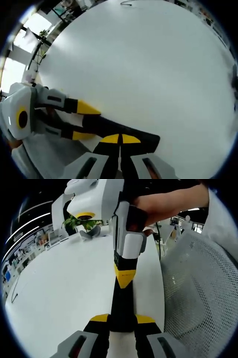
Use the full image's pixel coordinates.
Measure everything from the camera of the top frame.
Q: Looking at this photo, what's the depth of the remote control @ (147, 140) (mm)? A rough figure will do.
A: 111 millimetres.
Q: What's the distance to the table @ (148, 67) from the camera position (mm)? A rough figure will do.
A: The camera is 141 millimetres from the table @ (148, 67).
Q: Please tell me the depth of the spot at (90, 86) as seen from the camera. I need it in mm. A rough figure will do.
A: I'd estimate 167 millimetres.
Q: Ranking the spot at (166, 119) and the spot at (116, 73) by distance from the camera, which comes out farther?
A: My answer is the spot at (116, 73).
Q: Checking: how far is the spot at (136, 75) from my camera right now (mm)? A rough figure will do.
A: Roughly 145 millimetres.
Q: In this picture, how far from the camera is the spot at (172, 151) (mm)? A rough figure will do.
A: 105 millimetres, roughly.
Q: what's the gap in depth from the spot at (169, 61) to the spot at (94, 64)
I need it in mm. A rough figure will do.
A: Close to 42 millimetres.
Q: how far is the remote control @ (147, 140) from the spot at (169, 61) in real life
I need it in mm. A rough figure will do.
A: Around 164 millimetres, point to point.
